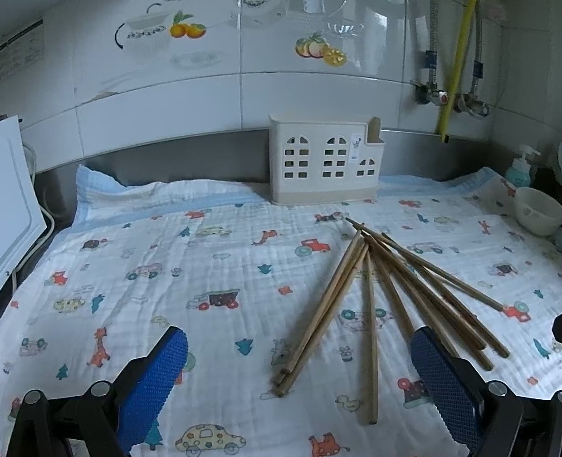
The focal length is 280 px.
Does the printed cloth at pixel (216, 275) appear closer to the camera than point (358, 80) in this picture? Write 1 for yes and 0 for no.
1
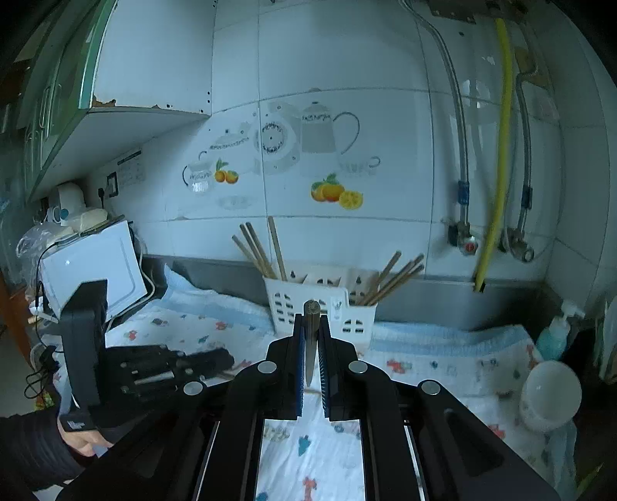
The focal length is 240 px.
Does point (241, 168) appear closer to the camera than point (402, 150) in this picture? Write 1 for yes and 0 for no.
0
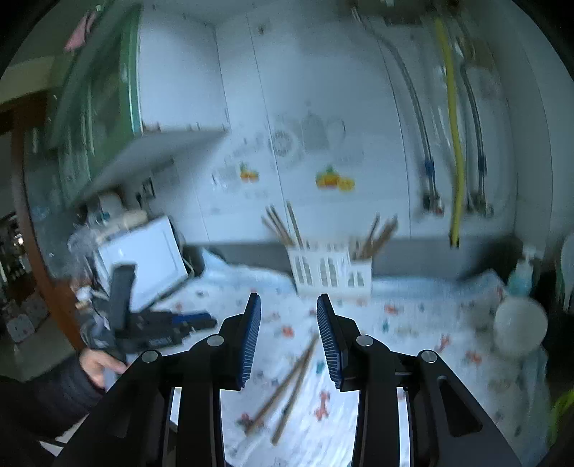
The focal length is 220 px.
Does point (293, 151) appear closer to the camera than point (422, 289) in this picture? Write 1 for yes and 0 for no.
0
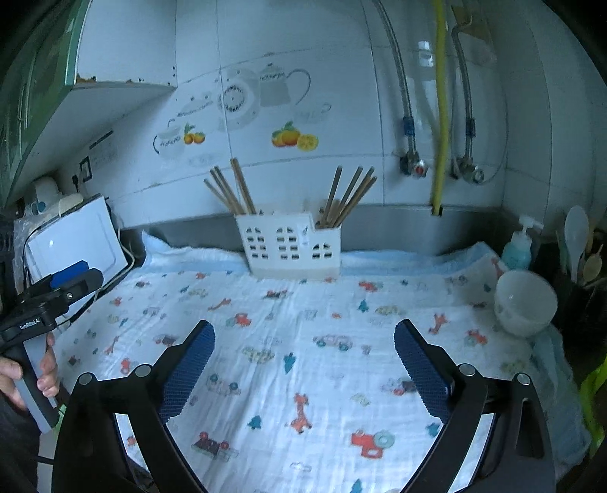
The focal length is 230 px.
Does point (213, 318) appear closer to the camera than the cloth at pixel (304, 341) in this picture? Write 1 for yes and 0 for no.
0
